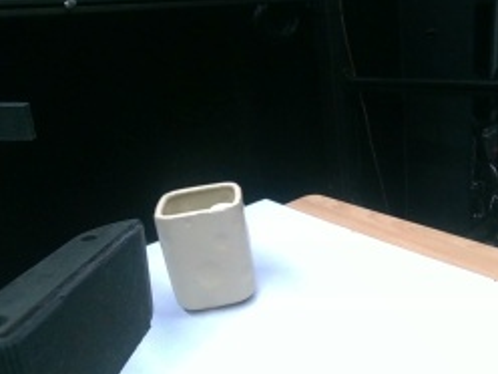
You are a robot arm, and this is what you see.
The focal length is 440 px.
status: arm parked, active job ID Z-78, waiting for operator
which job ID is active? The active job ID is Z-78.
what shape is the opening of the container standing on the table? square with rounded corners
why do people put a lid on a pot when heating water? A lid traps heat, so the water boils sooner.
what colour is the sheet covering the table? white
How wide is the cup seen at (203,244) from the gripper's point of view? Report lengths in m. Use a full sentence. The cup seen at (203,244) has a width of 0.082 m.
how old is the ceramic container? The photo can't tell me how old it is.
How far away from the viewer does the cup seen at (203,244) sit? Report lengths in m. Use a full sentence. The camera's distance to the cup seen at (203,244) comes out to 0.414 m.
